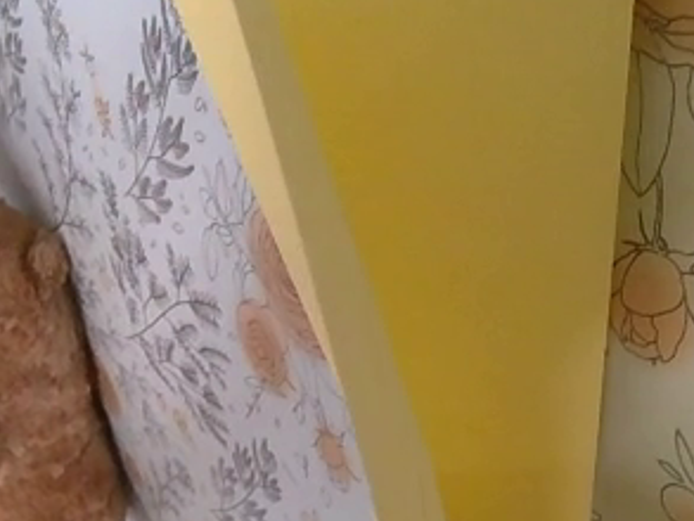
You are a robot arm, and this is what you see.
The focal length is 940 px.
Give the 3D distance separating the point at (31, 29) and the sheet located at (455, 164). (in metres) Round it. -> ~0.26 metres
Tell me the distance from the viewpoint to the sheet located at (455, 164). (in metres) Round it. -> ~0.12 metres
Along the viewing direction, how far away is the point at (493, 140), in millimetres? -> ~120 millimetres
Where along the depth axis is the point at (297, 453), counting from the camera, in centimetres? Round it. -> ~28 centimetres
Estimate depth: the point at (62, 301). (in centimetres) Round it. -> ~43 centimetres
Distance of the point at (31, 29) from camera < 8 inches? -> Nope
